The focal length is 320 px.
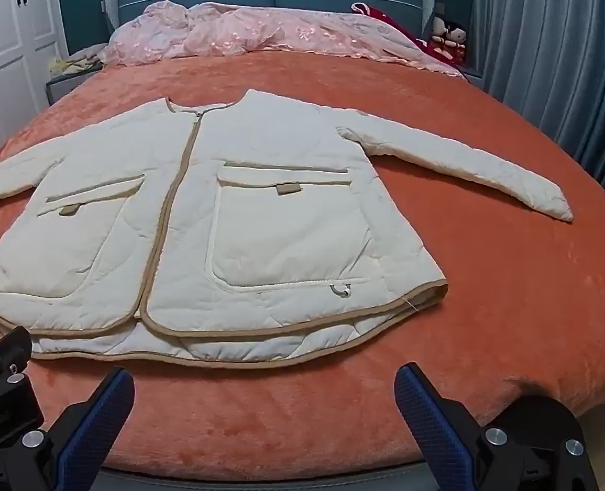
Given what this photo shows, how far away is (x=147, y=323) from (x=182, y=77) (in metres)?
0.934

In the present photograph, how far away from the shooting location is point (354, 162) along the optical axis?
1.526ft

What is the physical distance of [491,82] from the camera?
158.1 cm

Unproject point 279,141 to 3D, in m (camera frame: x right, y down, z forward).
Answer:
(-0.032, -0.164, 0.495)

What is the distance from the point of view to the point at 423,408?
0.288ft

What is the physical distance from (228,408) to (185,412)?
0.112ft

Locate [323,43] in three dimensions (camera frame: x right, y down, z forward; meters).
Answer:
(0.119, -0.918, 1.273)

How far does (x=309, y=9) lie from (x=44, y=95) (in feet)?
5.346

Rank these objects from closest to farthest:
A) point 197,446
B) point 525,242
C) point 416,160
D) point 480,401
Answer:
point 197,446 < point 480,401 < point 525,242 < point 416,160

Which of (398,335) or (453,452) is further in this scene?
(398,335)

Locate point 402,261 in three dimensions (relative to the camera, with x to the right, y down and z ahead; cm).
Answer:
(10.0, 1.4, 31.5)

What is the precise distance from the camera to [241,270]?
0.288m

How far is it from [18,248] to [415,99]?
0.949 meters

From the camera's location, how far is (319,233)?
32.9cm

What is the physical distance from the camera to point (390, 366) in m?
0.258

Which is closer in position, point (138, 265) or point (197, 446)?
point (197, 446)

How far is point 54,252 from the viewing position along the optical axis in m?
0.287

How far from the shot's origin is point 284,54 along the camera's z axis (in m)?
1.193

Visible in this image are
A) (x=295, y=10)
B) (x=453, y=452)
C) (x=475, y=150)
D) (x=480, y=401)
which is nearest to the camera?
(x=453, y=452)

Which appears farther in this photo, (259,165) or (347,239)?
(259,165)

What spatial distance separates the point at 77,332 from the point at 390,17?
2.076 metres

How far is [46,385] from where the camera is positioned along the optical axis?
0.668ft

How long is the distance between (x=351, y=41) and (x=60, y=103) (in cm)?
122.5
